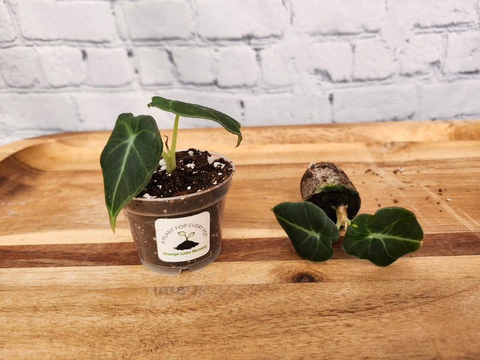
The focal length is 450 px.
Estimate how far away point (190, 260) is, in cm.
29.9
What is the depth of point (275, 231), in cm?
34.4
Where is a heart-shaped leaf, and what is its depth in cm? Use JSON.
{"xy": [129, 161], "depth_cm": 24.7}
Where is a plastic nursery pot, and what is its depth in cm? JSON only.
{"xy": [179, 229], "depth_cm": 28.5}
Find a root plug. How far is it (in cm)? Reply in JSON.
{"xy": [331, 192], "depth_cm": 33.0}
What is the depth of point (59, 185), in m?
0.431
